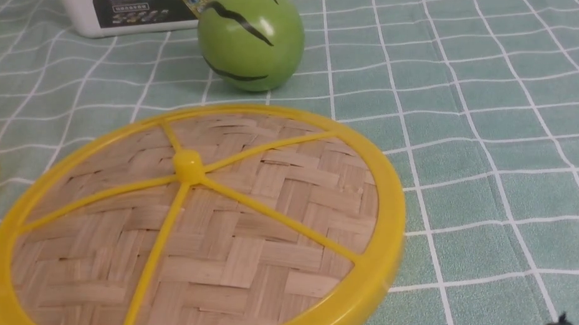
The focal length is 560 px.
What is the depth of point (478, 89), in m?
0.42
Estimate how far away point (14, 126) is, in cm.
41.6
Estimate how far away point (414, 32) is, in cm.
49.3
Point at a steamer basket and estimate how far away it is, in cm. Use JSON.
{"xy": [196, 251], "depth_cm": 26.8}
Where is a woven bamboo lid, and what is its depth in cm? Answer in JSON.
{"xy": [245, 269], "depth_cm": 26.2}
